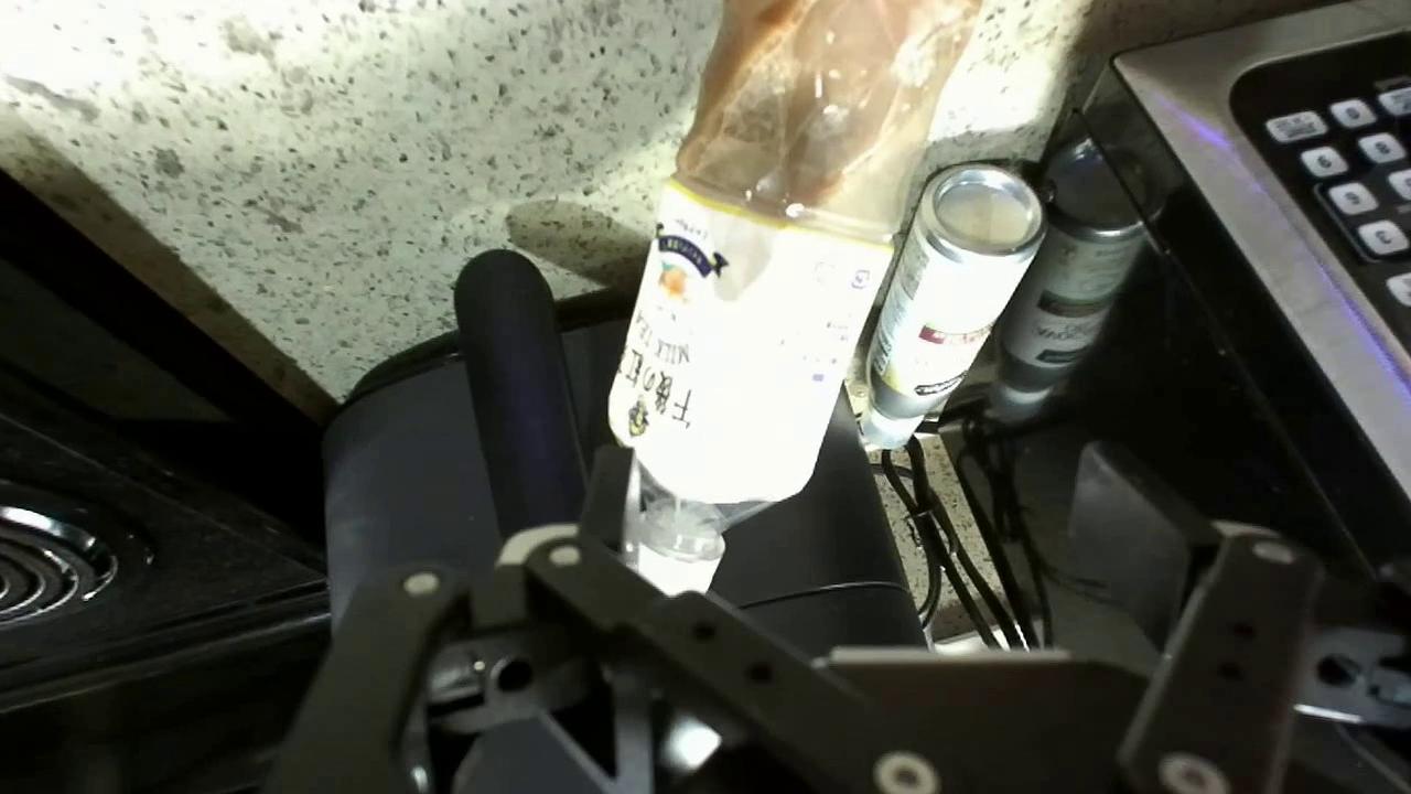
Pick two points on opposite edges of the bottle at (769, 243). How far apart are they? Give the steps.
Actual size ≈ 6.7 cm
Edge pixels: (660, 204), (879, 282)
Size in the image = √((879 − 660)² + (282 − 204)²) = 232 px
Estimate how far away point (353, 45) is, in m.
0.234
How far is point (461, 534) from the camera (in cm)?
31.4
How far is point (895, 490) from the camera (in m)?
0.559
